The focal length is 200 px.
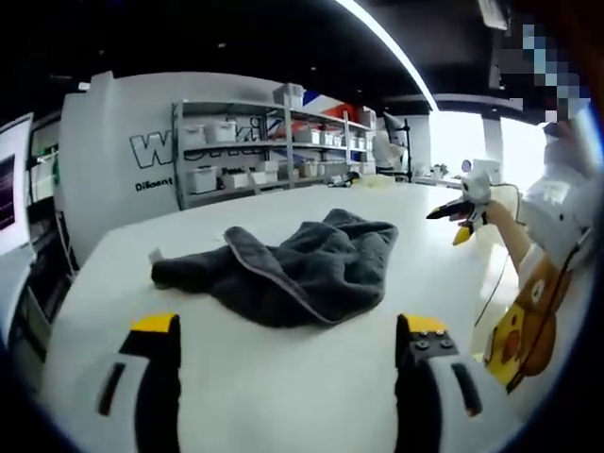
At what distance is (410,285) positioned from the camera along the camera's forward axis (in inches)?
10.66

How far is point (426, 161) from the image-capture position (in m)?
4.668

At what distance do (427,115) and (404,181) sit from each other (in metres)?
4.380

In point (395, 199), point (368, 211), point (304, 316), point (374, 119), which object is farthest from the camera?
point (374, 119)

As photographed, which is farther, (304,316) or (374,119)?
(374,119)

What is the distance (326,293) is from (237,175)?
2.479 m

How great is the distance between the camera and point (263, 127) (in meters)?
3.257

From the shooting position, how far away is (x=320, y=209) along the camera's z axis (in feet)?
2.526

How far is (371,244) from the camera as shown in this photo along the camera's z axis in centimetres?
34.7

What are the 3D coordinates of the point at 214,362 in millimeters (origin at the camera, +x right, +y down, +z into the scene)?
(-89, 149, 162)

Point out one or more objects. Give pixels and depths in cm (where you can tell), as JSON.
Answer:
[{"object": "dark grey towel", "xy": [293, 269], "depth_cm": 29.8}, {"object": "white table", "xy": [104, 283]}]

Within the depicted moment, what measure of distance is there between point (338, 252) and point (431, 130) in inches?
245.70

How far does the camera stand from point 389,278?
0.297 m

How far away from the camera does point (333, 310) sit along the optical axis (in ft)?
0.717

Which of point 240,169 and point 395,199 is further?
point 240,169

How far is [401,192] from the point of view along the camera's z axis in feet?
3.744

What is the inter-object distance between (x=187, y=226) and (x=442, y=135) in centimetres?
629.7

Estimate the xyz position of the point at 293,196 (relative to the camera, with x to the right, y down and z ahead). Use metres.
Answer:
(-0.025, -0.158, 1.108)
